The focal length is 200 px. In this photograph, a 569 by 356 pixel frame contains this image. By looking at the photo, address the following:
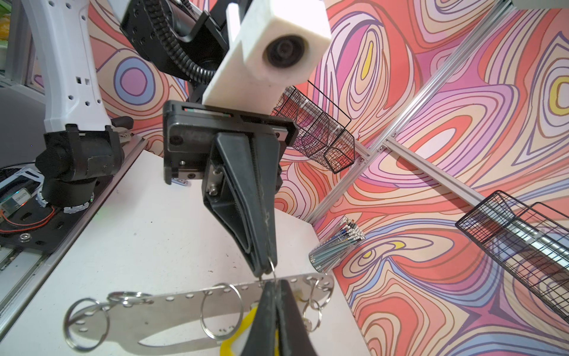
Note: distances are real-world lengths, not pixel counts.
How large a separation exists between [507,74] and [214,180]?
34.96 inches

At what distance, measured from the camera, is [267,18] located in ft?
0.276

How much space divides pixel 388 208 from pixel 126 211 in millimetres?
769

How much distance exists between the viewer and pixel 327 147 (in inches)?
29.29

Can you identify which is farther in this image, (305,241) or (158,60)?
(305,241)

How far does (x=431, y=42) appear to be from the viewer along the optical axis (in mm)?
661

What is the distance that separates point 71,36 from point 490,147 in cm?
93.0

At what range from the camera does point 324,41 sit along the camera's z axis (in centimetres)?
9.7

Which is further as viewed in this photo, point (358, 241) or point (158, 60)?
point (358, 241)

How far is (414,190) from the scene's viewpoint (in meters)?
0.656

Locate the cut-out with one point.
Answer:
(240, 329)

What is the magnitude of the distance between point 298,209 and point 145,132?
650 mm

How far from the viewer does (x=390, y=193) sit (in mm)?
715

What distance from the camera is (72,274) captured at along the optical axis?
0.291m

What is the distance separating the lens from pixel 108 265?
326mm

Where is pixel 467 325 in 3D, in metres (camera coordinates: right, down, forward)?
(0.445, 0.315, 0.454)

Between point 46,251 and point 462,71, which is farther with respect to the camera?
point 462,71

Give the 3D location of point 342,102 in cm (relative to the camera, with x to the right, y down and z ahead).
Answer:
(24.4, -24.7, 70.1)
